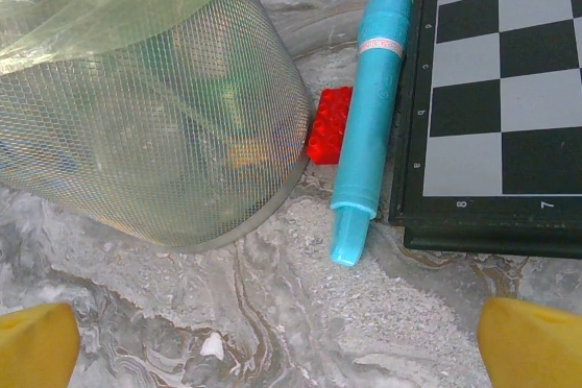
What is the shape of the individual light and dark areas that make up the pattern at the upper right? Square
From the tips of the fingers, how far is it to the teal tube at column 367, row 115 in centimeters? 22.5 centimetres
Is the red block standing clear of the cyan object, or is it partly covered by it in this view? Partly covered
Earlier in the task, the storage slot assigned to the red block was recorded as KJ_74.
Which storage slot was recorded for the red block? KJ_74
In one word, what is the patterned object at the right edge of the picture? Chessboard
